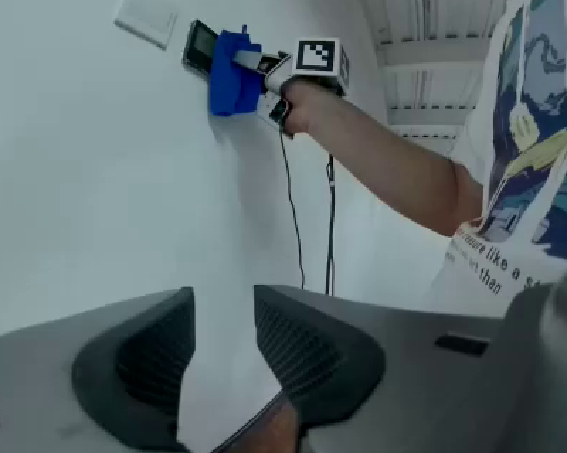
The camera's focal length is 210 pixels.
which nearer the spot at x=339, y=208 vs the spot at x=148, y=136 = The spot at x=148, y=136.
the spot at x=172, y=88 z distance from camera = 24cm.
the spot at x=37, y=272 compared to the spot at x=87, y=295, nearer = The spot at x=37, y=272.
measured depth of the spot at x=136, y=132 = 22cm.
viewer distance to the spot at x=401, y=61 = 192cm.
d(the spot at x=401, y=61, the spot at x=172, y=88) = 275cm.
